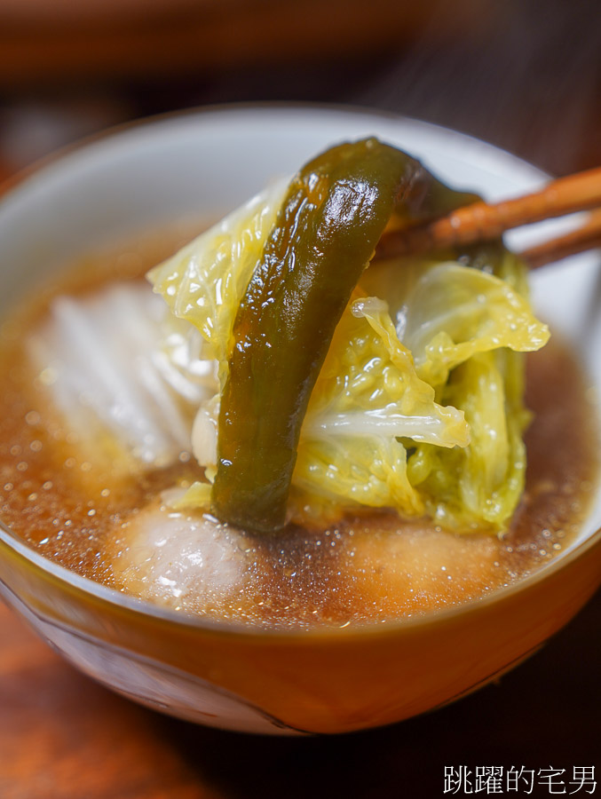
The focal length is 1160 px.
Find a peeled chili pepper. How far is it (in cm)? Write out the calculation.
Position in the image: (305, 312)
Endpoints: (217, 517), (377, 141)
Apparent size = sqrt((377 - 217)^2 + (517 - 141)^2) = 409 px
Real size: about 6.3 cm
Depth = focal length * real size / apparent size = 1160 * 6.3 / 409 = 17.9 cm
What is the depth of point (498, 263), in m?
0.208
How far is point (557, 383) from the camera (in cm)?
23.0
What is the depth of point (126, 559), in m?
0.186
